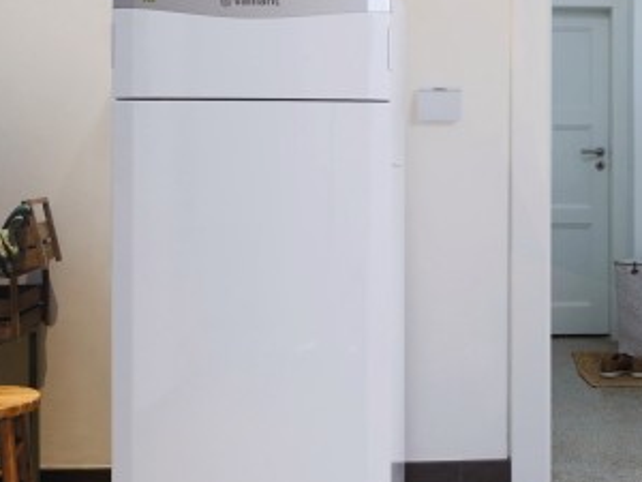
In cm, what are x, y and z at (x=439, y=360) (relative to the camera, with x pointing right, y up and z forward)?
(33, -33, 274)

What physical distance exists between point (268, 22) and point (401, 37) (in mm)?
461

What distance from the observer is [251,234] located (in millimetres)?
2018

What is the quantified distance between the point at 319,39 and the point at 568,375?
9.36ft

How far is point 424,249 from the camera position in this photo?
8.95ft

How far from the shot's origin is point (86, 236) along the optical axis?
9.26ft

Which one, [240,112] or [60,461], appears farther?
[60,461]

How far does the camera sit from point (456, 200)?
2.72m

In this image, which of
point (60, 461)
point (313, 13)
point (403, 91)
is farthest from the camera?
point (60, 461)

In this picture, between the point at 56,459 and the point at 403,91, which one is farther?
the point at 56,459

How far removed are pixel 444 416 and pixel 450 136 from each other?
0.78 m

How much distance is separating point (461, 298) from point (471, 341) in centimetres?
12

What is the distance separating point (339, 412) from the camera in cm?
203

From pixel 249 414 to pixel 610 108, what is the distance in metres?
4.10

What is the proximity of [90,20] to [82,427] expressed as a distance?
3.65 feet

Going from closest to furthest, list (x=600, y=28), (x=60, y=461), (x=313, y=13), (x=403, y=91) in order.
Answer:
(x=313, y=13) → (x=403, y=91) → (x=60, y=461) → (x=600, y=28)

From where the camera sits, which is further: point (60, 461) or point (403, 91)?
point (60, 461)

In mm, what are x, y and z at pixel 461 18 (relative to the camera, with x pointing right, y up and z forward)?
(388, 618, 2692)

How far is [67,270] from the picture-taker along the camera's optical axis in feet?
9.32

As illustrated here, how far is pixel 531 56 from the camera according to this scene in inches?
105

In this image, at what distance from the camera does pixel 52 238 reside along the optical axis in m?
2.67

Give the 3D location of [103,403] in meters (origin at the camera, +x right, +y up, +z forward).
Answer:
(-0.59, -0.44, 2.84)

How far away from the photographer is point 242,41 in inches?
77.7
